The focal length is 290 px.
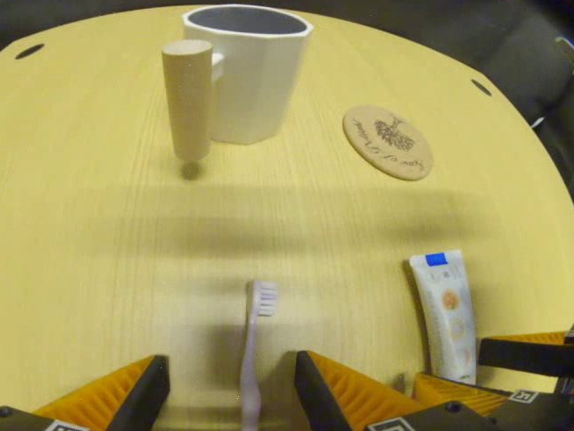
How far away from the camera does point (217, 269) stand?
0.151 metres

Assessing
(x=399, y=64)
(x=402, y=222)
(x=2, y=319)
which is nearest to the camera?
(x=2, y=319)

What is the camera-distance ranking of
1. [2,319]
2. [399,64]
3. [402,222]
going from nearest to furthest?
[2,319] < [402,222] < [399,64]

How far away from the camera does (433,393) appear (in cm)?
11.2

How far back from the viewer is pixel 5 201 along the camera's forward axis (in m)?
0.133

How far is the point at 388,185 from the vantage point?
0.213 metres

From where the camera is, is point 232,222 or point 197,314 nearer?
point 197,314

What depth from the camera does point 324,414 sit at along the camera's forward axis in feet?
0.280

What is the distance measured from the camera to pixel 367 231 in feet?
0.613

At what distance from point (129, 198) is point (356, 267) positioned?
0.494 feet

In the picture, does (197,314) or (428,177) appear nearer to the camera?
(197,314)

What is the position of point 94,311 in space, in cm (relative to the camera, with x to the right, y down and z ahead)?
(-10.2, 5.9, 12.0)

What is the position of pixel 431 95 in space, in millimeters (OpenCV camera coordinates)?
(212, -189, 330)

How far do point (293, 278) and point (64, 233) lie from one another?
145mm

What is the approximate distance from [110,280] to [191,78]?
12.6 cm

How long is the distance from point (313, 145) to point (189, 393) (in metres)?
0.205

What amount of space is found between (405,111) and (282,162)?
0.605 feet

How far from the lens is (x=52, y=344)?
0.102 metres

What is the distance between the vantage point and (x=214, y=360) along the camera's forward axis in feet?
0.412

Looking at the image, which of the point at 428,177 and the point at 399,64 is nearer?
the point at 428,177

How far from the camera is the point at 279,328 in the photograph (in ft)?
0.467

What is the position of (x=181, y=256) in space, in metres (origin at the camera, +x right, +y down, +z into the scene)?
(-0.058, 0.026, 0.149)

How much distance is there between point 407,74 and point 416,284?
34.9 cm
